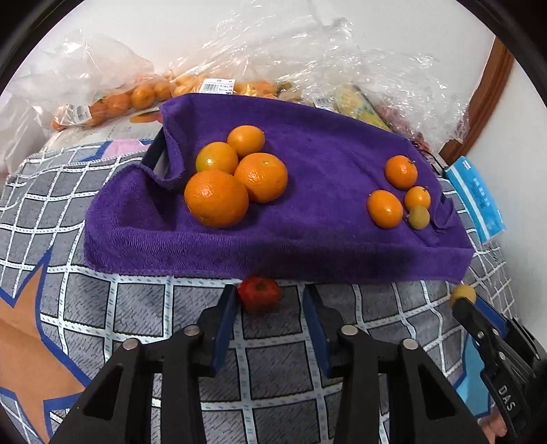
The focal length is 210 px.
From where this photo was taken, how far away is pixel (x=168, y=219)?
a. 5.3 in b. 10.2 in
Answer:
a.
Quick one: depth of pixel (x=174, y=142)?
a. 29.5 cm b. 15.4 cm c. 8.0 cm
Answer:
b.
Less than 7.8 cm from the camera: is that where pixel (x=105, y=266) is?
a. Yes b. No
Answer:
b.
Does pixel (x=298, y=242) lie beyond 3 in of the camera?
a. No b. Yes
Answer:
b.
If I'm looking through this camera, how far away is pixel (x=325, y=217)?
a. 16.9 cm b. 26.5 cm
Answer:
a.
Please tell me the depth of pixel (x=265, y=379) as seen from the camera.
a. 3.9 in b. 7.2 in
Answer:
a.
